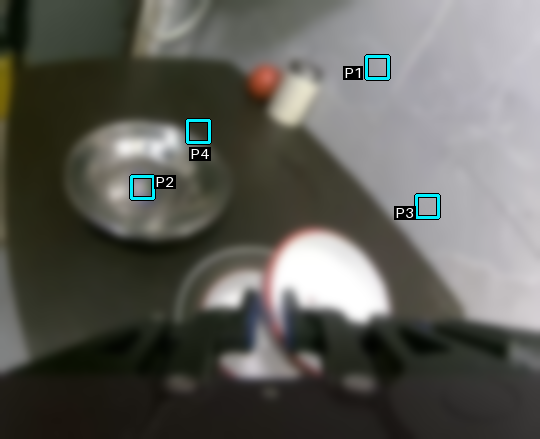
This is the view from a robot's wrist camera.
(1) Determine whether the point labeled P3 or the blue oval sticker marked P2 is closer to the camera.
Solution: The nearer one is the blue oval sticker marked P2.
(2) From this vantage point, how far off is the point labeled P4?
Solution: It's 15.6 inches away.
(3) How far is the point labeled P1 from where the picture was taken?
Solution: Maybe 15.9 inches.
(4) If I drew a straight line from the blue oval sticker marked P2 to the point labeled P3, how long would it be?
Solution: About 15.1 inches apart.
